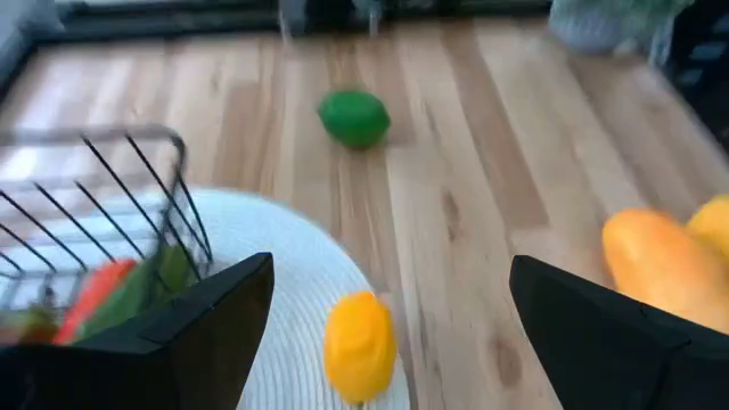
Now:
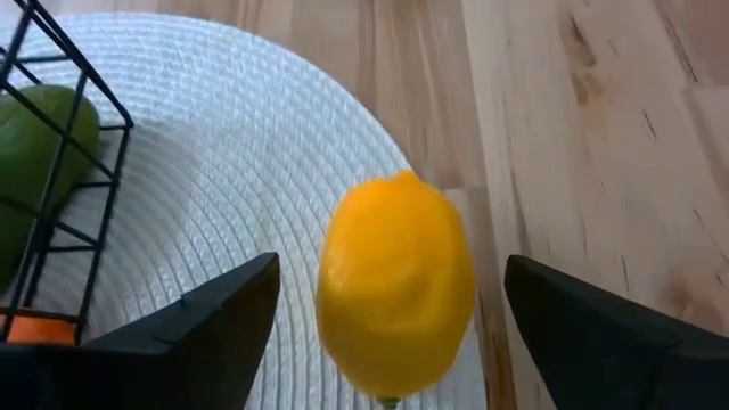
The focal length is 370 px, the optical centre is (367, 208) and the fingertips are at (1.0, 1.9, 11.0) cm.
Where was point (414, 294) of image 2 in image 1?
[368, 348]
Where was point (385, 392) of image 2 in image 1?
[357, 397]
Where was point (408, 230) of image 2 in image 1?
[363, 320]
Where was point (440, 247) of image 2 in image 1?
[380, 325]
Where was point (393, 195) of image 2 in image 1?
[359, 303]
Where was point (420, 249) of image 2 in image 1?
[371, 327]
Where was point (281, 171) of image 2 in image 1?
[299, 289]
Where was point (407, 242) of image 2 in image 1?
[365, 324]
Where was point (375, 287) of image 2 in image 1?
[351, 347]
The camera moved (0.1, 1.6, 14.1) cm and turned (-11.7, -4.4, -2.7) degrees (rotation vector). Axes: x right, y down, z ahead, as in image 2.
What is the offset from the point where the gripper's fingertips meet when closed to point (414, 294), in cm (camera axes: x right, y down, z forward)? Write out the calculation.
Same point in image 1: (368, 348)
Lens distortion: small, but the point shifts too little to triangulate reliably
Estimated depth ≈ 9.7 cm
Right of the camera = (x - centre x) × depth / focal length = (414 - 367) × 9.7 / 370 = 1.2 cm
Down from the camera = (y - centre y) × depth / focal length = (294 - 208) × 9.7 / 370 = 2.3 cm
Offset = (right, down, depth) - fingertips = (1.2, 2.3, 9.7) - (1.0, 1.9, 11.0) = (0.2, 0.4, -1.3) cm
If I closed now, would that point be between the fingertips? yes
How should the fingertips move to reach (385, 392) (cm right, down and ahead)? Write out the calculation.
Same point in image 1: (357, 397)
Lens distortion: small
Without the rotation = (357, 397) rotated by (11.7, 4.4, 2.7) degrees = (379, 310)
Parallax in y = 310 - 392 = -82 px
Pixels from centre = 310 - 208 = 102 px
Depth = (focal length × move down - pixels from centre × move ahead) / parallax = (370 × 1.6 - 102 × 14.1) / (-82) = (592 - 1438.2) / (-82) = -846.2 / (-82) = 10.3 cm
Right of the camera = (x - centre x) × depth / focal length = (385 - 367) × 10.3 / 370 = 0.5 cm
Down from the camera = (y - centre y) × depth / focal length = (392 - 208) × 10.3 / 370 = 5.1 cm
Offset = (right, down, depth) - fingertips = (0.5, 5.1, 10.3) - (1.0, 1.9, 11.0) = (-0.5, 3.2, -0.7) cm
If I closed now, would that point be between the fingertips? no
